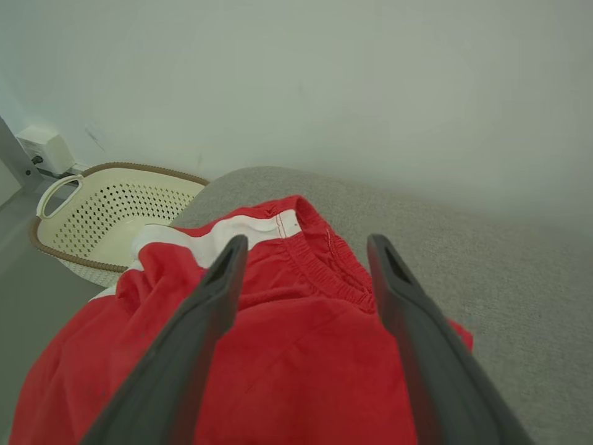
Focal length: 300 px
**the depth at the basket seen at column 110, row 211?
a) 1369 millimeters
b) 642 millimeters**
b)

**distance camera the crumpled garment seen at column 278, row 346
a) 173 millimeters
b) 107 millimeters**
a)

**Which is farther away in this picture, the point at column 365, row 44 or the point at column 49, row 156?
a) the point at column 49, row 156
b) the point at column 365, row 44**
a)

